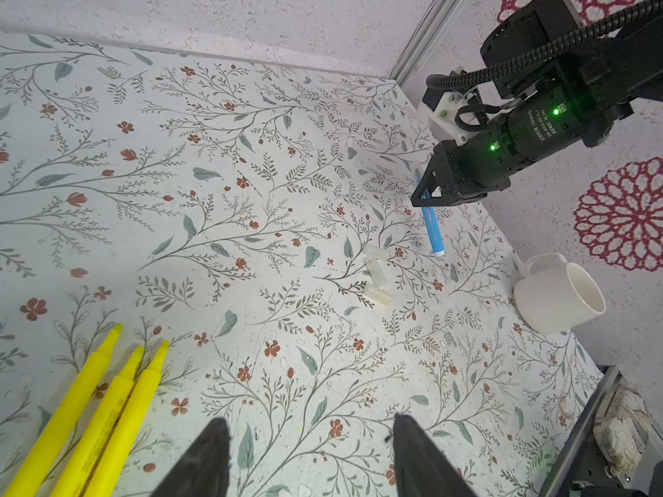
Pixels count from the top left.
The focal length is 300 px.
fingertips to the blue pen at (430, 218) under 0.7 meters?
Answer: Yes.
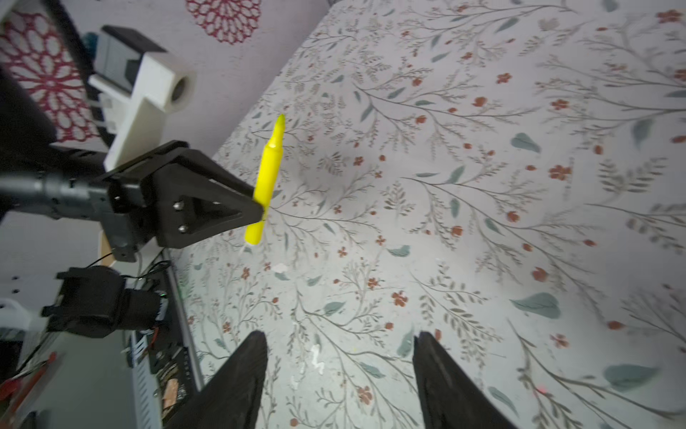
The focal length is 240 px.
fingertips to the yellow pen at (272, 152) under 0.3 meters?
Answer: Yes.
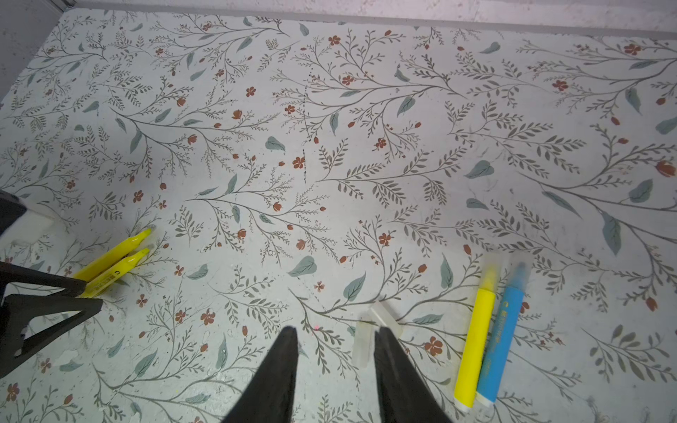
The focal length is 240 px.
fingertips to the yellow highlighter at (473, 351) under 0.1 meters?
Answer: No.
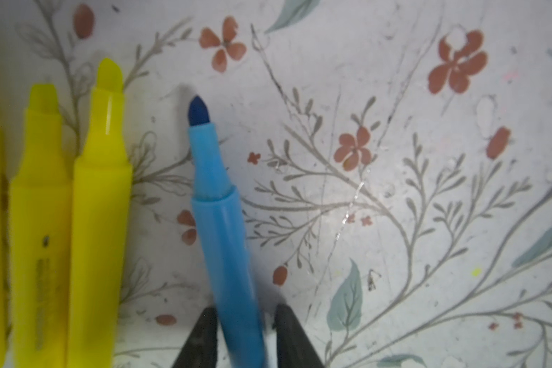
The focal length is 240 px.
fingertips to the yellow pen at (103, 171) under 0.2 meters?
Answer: Yes.
